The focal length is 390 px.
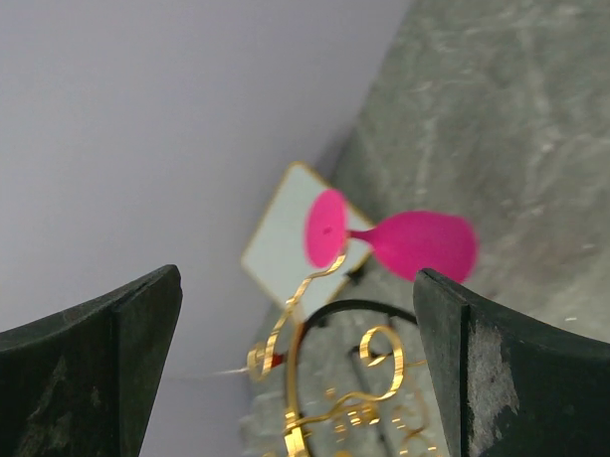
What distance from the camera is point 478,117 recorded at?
0.53m

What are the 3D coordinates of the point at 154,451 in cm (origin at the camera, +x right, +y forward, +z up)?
(-35.0, 90.8, -52.1)

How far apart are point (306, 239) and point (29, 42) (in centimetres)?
46.8

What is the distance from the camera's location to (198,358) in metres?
1.07

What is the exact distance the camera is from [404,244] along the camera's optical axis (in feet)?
1.27

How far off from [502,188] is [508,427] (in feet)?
1.54

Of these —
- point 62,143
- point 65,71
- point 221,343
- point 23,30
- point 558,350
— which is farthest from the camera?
point 221,343

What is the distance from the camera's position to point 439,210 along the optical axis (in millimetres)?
577

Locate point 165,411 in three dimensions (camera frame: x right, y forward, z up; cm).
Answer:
(-35.4, 99.2, -46.7)

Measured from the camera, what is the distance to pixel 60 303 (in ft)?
2.60

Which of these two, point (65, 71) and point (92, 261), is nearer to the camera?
point (65, 71)

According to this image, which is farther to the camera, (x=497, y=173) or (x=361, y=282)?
(x=361, y=282)

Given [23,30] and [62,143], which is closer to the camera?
[23,30]

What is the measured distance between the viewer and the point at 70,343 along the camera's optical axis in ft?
0.27

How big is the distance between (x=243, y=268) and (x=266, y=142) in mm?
323

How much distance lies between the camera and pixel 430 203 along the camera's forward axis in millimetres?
594

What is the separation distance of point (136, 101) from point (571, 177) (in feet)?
1.99

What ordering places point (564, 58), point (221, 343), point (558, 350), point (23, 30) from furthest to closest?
point (221, 343) > point (23, 30) > point (564, 58) > point (558, 350)

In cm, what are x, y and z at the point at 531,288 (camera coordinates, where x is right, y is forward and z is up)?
(26.3, 44.5, -7.0)

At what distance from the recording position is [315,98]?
0.73 meters

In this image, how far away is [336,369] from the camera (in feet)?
2.47

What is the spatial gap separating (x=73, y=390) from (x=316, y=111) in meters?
0.71

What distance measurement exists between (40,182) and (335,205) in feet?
1.77
